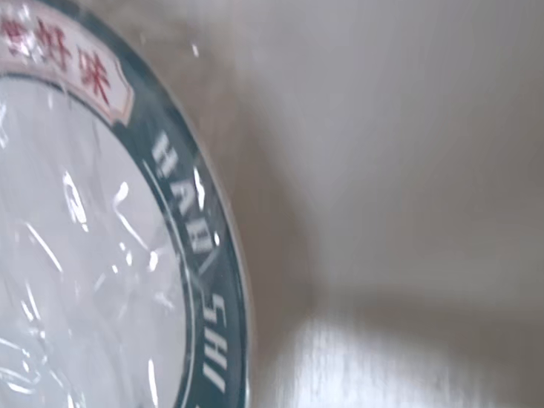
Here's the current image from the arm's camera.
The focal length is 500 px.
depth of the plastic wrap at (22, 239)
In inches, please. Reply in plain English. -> The range from the camera to the plastic wrap at (22, 239) is 6.3in.
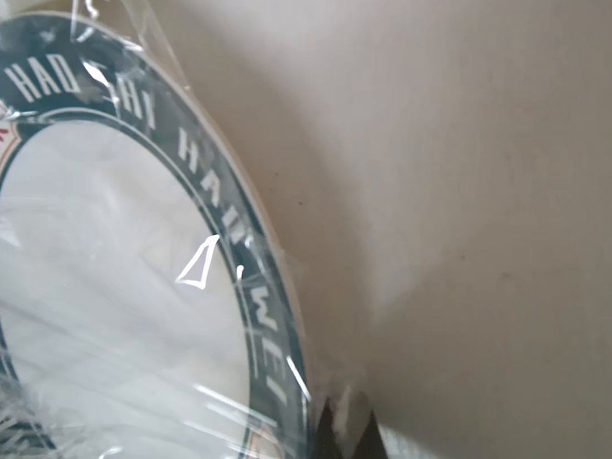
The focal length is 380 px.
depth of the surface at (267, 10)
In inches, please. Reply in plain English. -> The range from the camera to the surface at (267, 10) is 3.4in.
